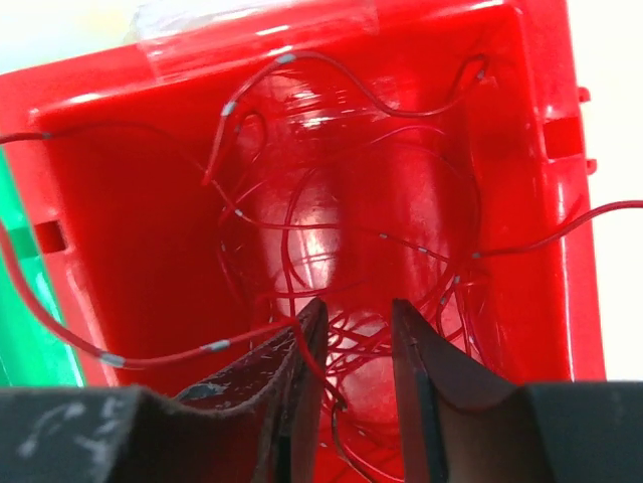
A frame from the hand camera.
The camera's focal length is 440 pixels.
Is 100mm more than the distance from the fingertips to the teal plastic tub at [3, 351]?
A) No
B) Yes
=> A
